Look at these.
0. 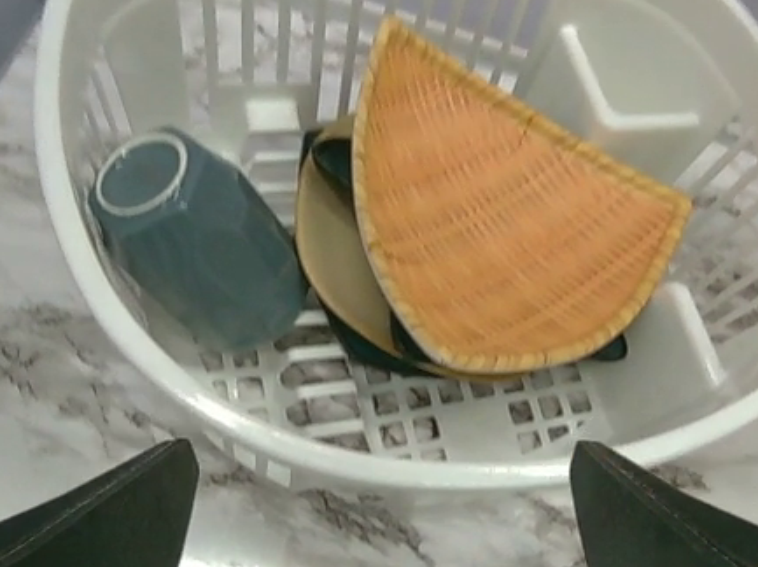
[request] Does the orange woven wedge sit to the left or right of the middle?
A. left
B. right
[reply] B. right
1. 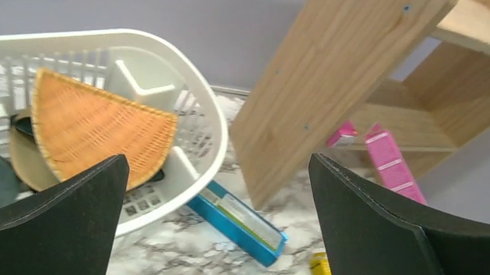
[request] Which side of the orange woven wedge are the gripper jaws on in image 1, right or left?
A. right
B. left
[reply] A. right
